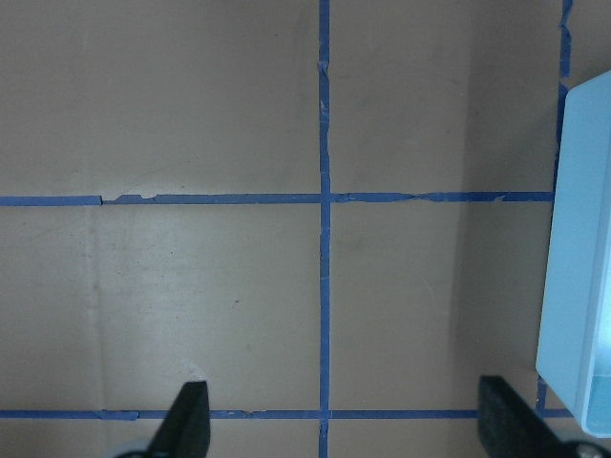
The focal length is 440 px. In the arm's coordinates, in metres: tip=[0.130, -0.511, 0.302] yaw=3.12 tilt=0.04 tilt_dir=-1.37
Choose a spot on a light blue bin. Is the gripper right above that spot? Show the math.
Light blue bin: at (574, 357)
Where the gripper would land: (322, 263)
Gap right in the picture ≈ 0.224 m
Gap up in the picture ≈ -0.078 m
Picture right, in the arm's axes = (cos(yaw), sin(yaw)) = (cos(3.12), sin(3.12)) = (-1.000, 0.022)
Picture up, in the arm's axes = (-sin(yaw), cos(yaw)) = (-0.022, -1.000)
Move = gap right * picture right + gap up * picture up = 0.224 * (-1.000, 0.022) + (-0.078) * (-0.022, -1.000) = (-0.222, 0.083) m
Goal = tip + move = (0.130, -0.511) + (-0.222, 0.083) = (-0.092, -0.428) m
Distance to move = sqrt((-0.222)^2 + 0.083^2) = 0.237 m
Lined up (within 0.02 m)? 0.237 >= 0.02, so no
